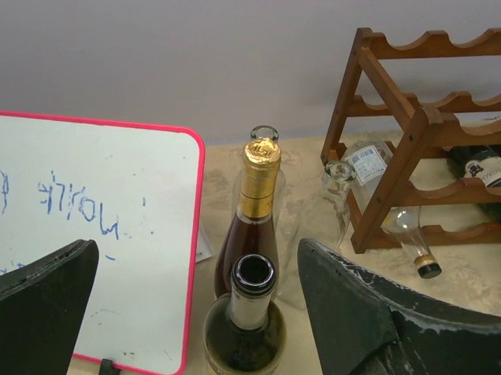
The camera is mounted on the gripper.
[request] If the robot grabbed at the view's centre and missed the whiteboard located at column 20, row 182, which way should the next attempt move, left or right?
[reply] Left
[request] Should the camera swing left or right to bring the whiteboard located at column 20, row 182 toward the centre of the view?
[reply] Left
